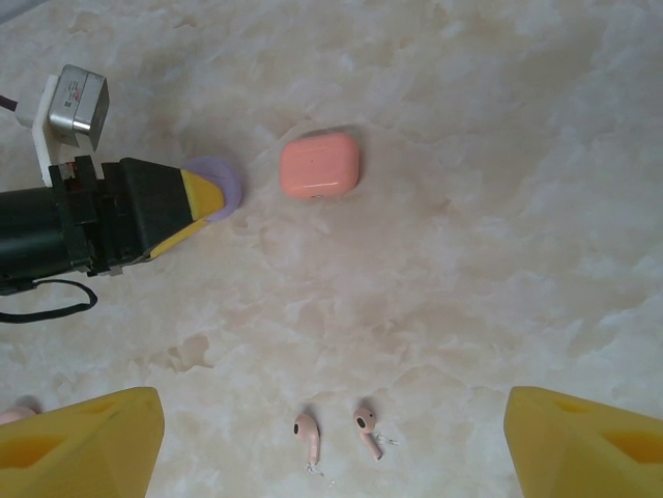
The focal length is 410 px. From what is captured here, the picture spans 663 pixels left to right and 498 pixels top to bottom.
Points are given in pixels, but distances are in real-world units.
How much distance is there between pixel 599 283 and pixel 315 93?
23.7cm

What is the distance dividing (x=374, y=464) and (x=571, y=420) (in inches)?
8.24

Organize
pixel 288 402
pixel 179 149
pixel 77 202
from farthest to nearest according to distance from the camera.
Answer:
pixel 179 149
pixel 288 402
pixel 77 202

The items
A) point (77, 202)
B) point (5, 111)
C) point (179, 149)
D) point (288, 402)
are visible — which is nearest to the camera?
point (77, 202)

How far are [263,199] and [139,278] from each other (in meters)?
0.13

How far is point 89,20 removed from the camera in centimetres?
44.7

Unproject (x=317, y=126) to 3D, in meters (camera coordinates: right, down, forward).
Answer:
(-0.011, -0.098, 0.315)

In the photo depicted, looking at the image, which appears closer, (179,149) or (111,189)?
(111,189)

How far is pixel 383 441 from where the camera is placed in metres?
0.26

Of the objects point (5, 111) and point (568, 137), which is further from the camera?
point (5, 111)

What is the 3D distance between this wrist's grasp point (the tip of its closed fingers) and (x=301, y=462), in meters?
0.21

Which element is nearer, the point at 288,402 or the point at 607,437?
the point at 607,437

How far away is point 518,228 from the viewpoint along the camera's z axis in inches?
9.82

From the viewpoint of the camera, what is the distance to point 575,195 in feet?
0.79

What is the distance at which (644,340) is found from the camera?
21.6 cm

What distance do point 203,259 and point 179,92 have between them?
164mm

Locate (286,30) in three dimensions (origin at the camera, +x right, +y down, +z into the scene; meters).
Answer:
(-0.038, -0.189, 0.344)

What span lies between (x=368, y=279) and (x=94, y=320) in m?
0.26

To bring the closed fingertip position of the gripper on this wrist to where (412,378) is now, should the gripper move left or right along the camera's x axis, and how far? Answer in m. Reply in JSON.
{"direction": "right", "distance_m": 0.050}

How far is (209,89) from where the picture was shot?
363 mm

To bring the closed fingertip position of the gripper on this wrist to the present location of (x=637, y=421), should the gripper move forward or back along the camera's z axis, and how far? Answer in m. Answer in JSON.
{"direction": "back", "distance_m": 0.021}

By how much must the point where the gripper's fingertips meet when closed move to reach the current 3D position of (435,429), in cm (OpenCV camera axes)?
(6.2, 7.1, 15.2)

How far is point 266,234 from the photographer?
31.4 centimetres

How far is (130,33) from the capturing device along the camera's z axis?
1.371 feet

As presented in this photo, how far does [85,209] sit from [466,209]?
0.748 ft

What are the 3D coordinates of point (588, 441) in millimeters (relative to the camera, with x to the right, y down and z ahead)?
(42, 31, 66)

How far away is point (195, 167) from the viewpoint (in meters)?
0.33
